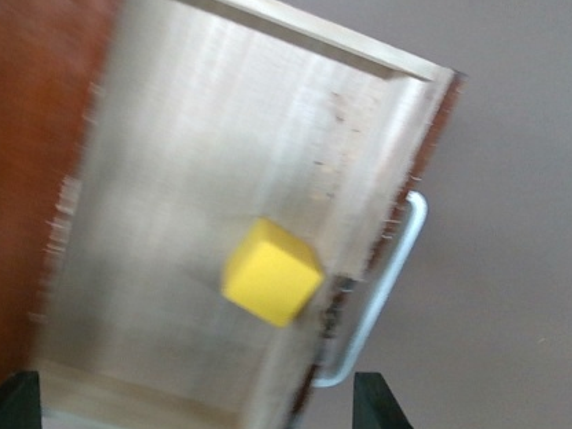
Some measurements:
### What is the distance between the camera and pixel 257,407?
42.6 cm.

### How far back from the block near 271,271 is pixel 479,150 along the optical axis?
14.6 cm.

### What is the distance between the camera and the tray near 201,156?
37.6 cm.

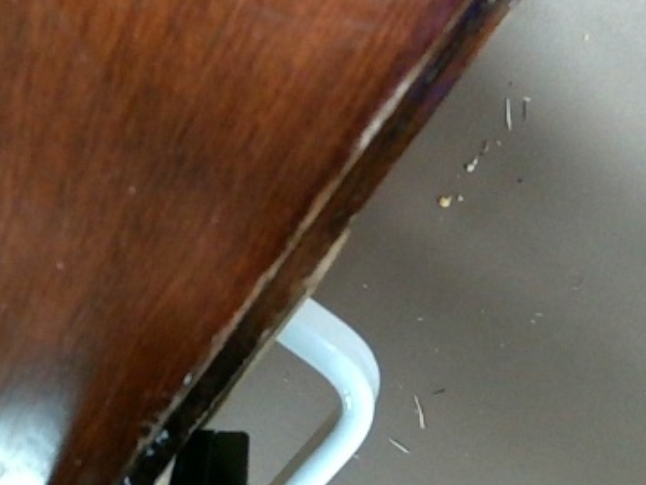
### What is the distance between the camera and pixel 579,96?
27.2 cm.

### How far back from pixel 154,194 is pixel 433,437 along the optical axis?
24.9 cm.

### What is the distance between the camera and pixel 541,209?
29.0 cm.

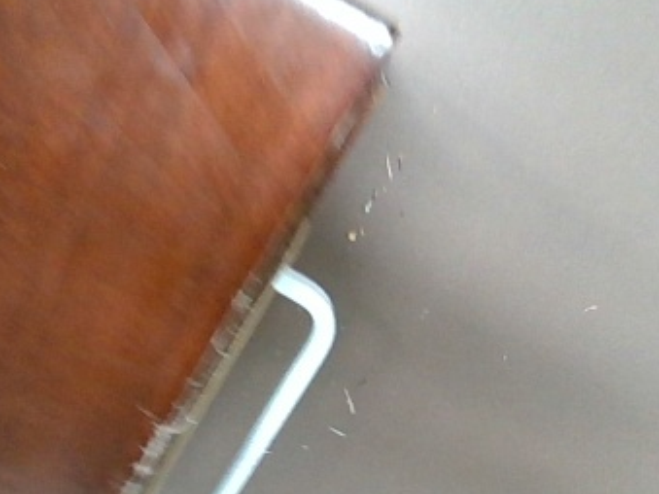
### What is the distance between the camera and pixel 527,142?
42.3 cm.

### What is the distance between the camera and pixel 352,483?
47.2 cm.

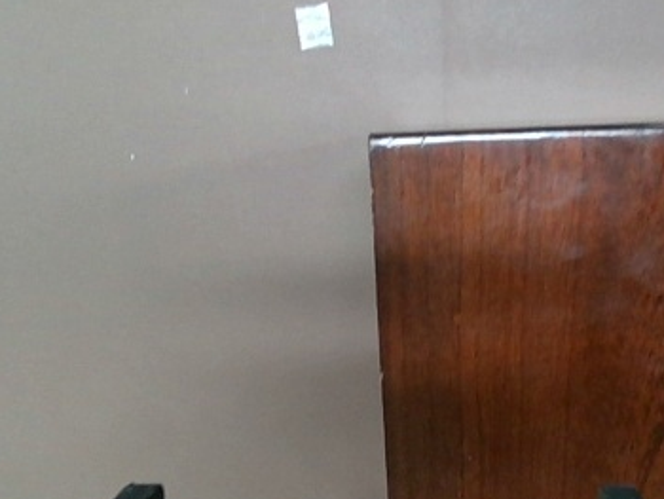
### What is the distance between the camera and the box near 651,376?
32.8 cm.

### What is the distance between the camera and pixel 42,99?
57.1 cm.

